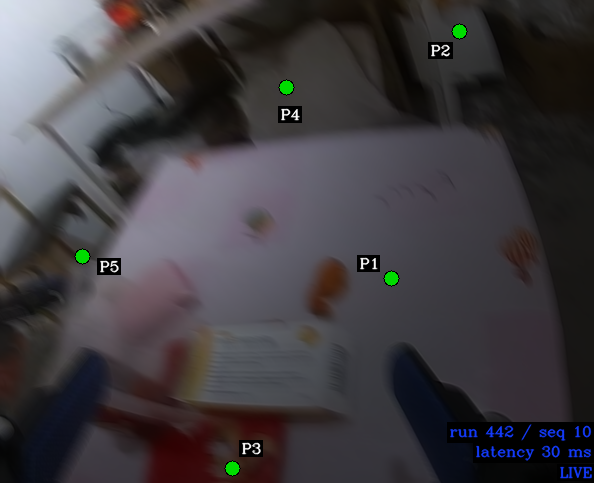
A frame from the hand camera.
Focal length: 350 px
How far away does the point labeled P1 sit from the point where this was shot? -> 30 cm.
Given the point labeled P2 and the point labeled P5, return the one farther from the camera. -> The point labeled P5.
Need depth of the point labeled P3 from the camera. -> 23 cm.
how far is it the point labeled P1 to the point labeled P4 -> 97 cm.
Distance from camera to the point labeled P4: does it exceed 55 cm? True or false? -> True.
